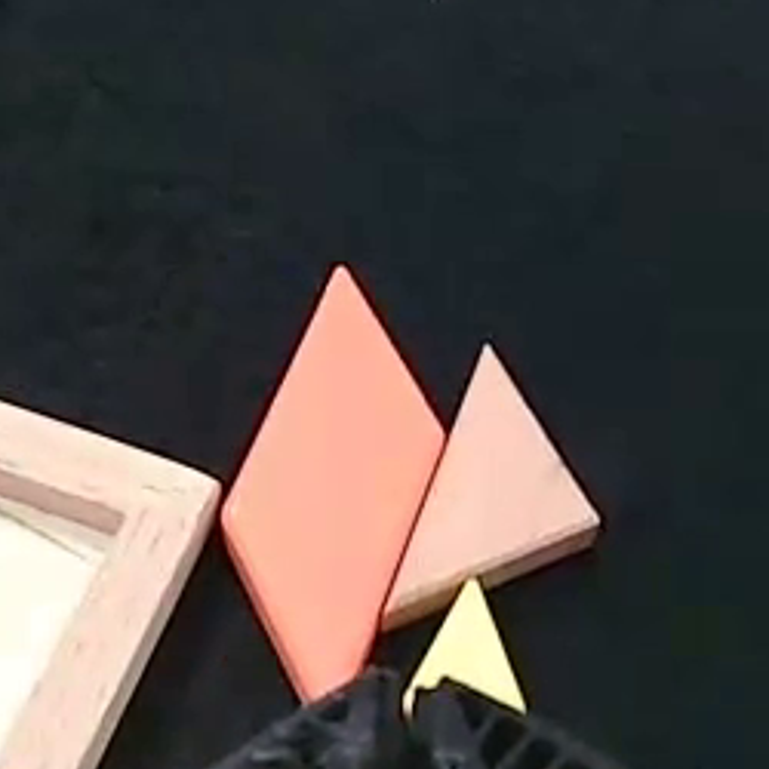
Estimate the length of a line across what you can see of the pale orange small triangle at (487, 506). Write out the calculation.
Real size ≈ 2.3 cm
Endpoints: (433, 486), (588, 543)
Size in the image = sqrt((588 - 433)^2 + (543 - 486)^2) = 165 px
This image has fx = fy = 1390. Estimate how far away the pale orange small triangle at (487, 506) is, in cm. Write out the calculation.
Distance from the camera = focal length * real size / size in the image = 1390 * 2.3 / 165 = 19.4 cm
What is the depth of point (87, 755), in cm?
16.6
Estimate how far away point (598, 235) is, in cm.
22.6
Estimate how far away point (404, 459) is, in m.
0.192
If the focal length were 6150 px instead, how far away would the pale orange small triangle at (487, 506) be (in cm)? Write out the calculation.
Distance from the camera = focal length * real size / size in the image = 6150 * 2.3 / 165 = 85.7 cm
